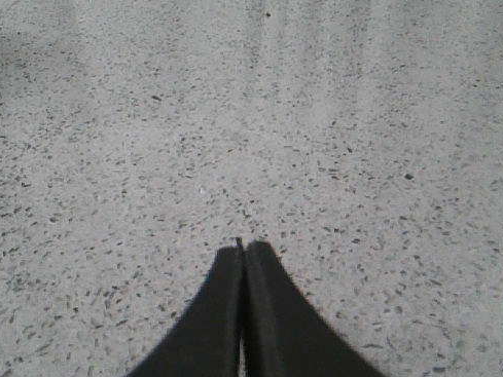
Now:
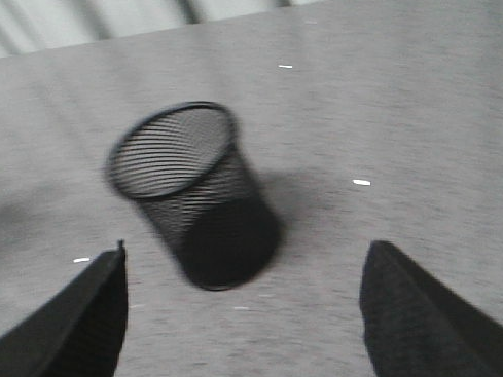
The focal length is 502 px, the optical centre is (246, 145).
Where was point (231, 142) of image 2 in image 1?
out of view
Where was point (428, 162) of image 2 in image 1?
[156, 34]
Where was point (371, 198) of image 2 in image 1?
[83, 59]
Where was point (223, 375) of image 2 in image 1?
out of view
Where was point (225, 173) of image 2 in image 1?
out of view
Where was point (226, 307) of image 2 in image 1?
out of view
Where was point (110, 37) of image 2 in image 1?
out of view
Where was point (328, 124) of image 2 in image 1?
[54, 1]
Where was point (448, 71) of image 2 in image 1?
out of view
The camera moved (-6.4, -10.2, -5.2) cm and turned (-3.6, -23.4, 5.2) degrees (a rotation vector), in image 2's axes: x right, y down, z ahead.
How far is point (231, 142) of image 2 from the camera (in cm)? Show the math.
Match in image 1: out of view, so can't triangulate
Estimated depth ≈ 29.6 cm
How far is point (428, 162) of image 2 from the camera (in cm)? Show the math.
Match in image 1: (156, 34)
Lens distortion: small
Without the rotation = (156, 34) rotated by (3.6, 23.4, -5.2) degrees = (352, -2)
Shift in y = -2 - 162 = -164 px
Pixels from centre = -2 - 145 = -147 px
Depth = (focal length · move down - pixels from centre · move ahead) / shift = (502 · (-10.2) - (-147) · (-5.2)) / (-164) = (-5120.4 - 764.4) / (-164) = -5884.8 / (-164) = 35.9 cm
